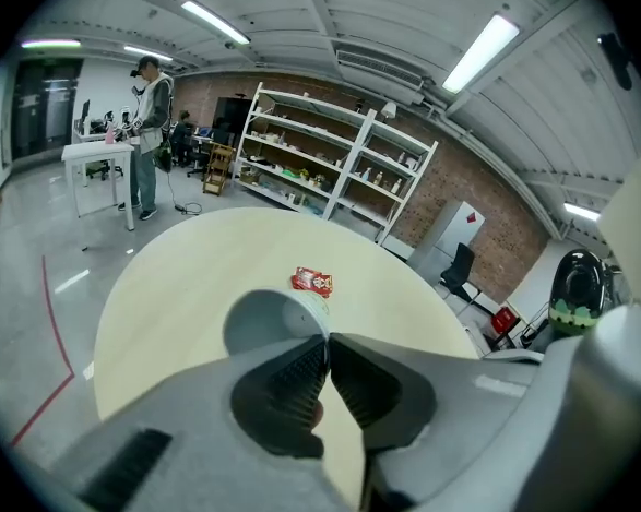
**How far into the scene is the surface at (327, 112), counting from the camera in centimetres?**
The depth is 231 cm.

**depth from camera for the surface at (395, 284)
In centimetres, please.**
That's 56 cm.

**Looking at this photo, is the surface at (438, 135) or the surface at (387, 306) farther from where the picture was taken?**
Farther: the surface at (438, 135)

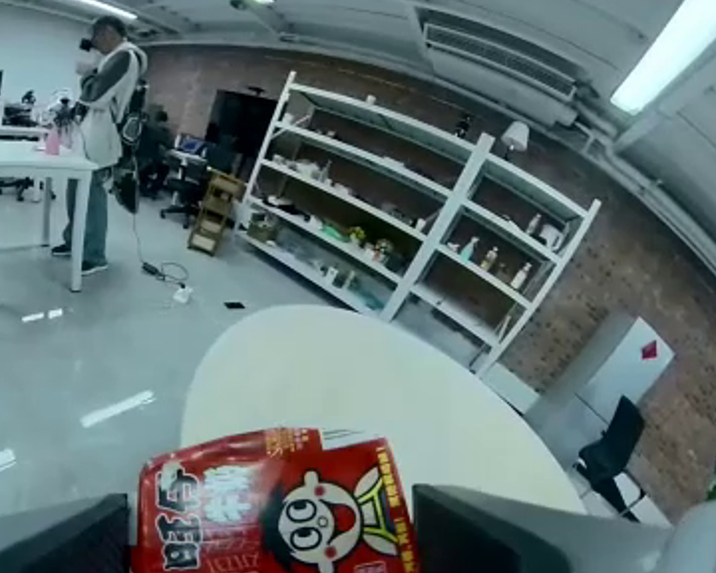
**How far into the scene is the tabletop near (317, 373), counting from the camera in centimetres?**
The depth is 53 cm.

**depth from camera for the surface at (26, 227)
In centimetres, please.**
That's 154 cm.

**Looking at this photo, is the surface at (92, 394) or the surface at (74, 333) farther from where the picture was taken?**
Farther: the surface at (74, 333)

